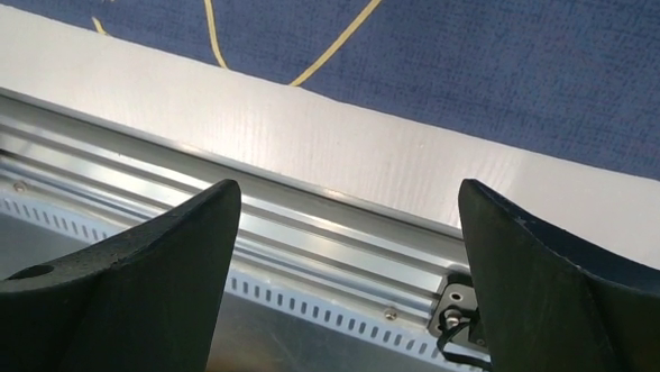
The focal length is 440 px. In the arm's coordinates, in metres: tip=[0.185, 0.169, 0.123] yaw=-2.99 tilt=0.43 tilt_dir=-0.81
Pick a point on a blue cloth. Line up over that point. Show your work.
Blue cloth: pixel (544, 23)
Going straight down, the gripper lands at: (402, 64)
Offset right in the image: about 0.069 m
Offset up in the image: about 0.030 m
Image right, in the arm's axes = (cos(yaw), sin(yaw)) = (cos(-2.99), sin(-2.99)) = (-0.989, -0.151)
Image up, in the arm's axes = (-sin(yaw), cos(yaw)) = (0.151, -0.989)
Move = offset right * image right + offset up * image up = 0.069 * (-0.989, -0.151) + 0.030 * (0.151, -0.989) = (-0.064, -0.040) m
Target = tip + move = (0.185, 0.169) + (-0.064, -0.040) = (0.121, 0.129) m
Distance to move = sqrt((-0.064)^2 + (-0.040)^2) = 0.075 m
Lined up before the move (within 0.02 m)? 0.075 >= 0.02, so no
